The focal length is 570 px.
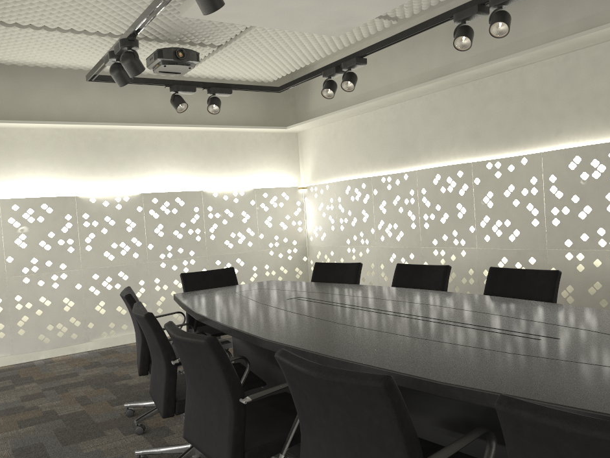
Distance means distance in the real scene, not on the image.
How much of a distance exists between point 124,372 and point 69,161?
2.03 meters

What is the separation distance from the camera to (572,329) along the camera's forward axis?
196 centimetres

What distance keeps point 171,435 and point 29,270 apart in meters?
2.59

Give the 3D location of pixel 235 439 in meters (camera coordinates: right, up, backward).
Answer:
(-0.22, -0.66, -1.81)

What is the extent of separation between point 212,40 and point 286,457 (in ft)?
10.3

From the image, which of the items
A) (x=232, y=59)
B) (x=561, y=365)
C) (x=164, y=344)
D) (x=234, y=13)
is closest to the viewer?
(x=561, y=365)

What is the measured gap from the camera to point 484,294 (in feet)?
10.1

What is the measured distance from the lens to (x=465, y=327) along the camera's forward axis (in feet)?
6.99

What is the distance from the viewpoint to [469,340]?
1.91 m

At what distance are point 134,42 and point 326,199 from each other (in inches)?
131

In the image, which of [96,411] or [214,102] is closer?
[96,411]

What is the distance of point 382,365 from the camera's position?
168 cm

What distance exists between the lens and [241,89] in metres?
4.31

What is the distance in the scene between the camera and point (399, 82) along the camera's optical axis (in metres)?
5.04

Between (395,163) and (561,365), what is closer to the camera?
(561,365)

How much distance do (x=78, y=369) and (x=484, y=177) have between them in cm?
350

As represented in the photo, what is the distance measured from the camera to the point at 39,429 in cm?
325

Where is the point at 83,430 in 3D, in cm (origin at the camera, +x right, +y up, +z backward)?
(-123, -112, -318)

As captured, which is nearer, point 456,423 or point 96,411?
point 456,423

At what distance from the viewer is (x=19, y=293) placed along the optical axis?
4822mm

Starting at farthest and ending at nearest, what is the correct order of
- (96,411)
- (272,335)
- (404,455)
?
(96,411), (272,335), (404,455)

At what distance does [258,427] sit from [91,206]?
372 centimetres

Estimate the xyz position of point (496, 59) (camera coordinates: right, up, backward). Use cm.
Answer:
(138, 123, -417)
